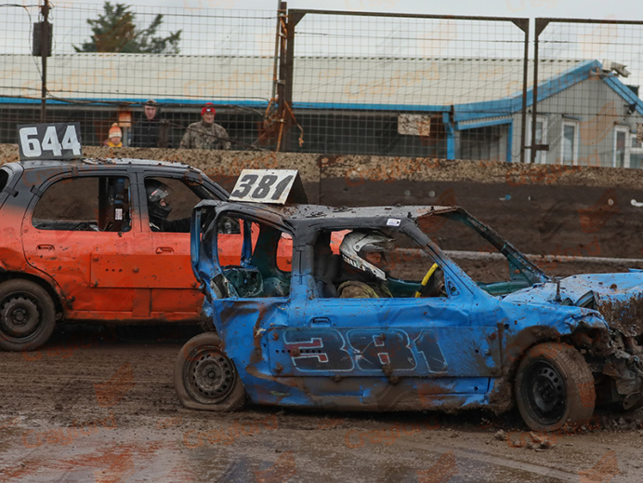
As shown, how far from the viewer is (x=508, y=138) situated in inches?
623

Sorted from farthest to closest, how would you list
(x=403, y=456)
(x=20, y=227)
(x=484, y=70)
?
(x=484, y=70) > (x=20, y=227) > (x=403, y=456)

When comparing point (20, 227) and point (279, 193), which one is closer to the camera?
point (279, 193)

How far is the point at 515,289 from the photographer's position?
752 cm

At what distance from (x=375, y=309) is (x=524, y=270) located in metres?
1.39

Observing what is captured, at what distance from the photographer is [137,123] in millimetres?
15561

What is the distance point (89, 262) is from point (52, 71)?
41.6ft

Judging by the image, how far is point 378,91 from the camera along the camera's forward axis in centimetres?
1645

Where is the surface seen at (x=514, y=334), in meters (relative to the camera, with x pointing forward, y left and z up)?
(6.69, -1.22, -0.59)

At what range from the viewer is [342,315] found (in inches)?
276

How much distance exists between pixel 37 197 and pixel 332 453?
4.59 meters

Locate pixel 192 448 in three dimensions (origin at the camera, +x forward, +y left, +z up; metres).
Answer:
(6.52, 0.79, -1.27)

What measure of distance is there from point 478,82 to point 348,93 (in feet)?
8.32

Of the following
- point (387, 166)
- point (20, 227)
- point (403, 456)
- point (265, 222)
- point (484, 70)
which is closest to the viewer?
point (403, 456)

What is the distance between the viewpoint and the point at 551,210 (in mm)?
14318

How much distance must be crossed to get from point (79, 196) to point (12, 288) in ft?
17.6

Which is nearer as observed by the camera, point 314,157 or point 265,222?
point 265,222

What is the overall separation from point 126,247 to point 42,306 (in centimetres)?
95

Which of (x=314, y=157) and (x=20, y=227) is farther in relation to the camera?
(x=314, y=157)

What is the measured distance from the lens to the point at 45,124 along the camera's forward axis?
10.3 m

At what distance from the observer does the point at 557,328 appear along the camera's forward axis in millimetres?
6585

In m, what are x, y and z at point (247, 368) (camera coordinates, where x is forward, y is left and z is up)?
(7.31, 0.51, -0.88)

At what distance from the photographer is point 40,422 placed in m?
7.14
